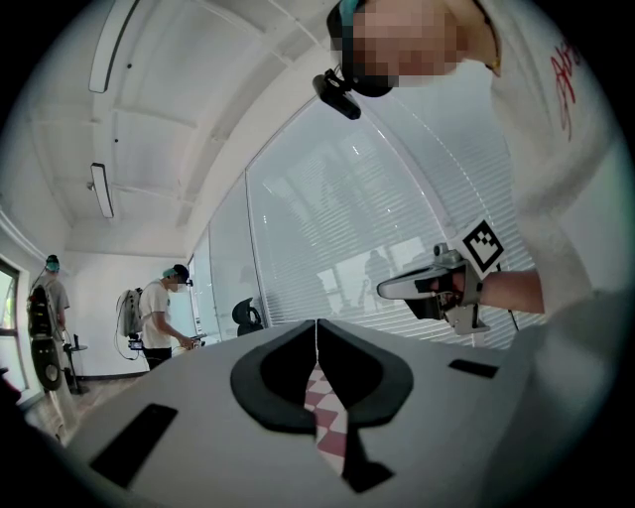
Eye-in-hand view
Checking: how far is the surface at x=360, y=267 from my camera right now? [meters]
0.615 m

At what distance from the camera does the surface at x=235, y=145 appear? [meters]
1.614 m

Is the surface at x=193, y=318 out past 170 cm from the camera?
yes

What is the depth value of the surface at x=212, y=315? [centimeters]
165.3 cm

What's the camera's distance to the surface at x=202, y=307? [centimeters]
196.7 cm

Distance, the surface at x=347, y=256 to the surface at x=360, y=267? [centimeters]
7.7 cm

